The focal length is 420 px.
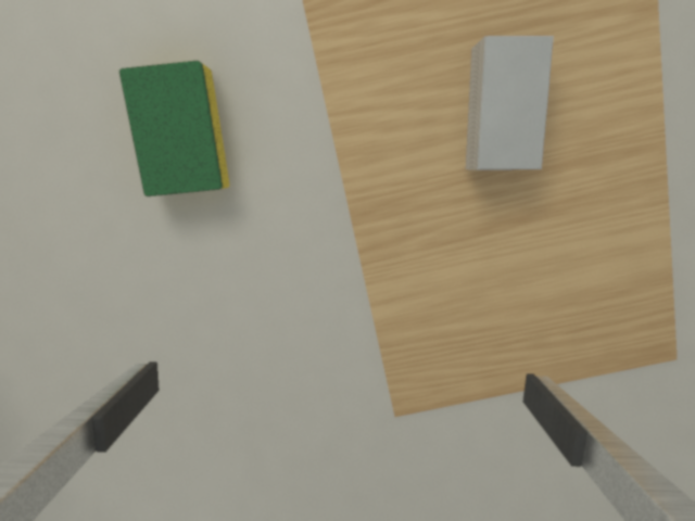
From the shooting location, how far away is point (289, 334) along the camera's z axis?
36.4 centimetres

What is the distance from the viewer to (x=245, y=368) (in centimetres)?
37.0

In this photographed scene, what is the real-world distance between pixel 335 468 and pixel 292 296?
0.171m

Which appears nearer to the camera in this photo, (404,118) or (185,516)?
(404,118)

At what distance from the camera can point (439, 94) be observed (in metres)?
0.320

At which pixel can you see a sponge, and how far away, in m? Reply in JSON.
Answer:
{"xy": [175, 127], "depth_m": 0.300}

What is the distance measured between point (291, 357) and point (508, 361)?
19.0cm

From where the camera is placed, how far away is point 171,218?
0.341 m

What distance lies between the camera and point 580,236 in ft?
1.133

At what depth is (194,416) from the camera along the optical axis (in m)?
0.380

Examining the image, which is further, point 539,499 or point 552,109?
point 539,499

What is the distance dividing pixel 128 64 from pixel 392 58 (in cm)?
19.7

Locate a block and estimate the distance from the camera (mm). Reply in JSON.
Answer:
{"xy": [508, 102], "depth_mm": 291}

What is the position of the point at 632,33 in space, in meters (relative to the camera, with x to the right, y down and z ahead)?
(0.211, -0.168, 0.312)

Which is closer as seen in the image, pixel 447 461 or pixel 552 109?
pixel 552 109

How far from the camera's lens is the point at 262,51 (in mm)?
314

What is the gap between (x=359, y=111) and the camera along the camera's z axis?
1.058 ft

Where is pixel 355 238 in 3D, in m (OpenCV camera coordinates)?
(0.007, -0.018, 0.344)

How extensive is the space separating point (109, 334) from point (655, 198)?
0.466 meters
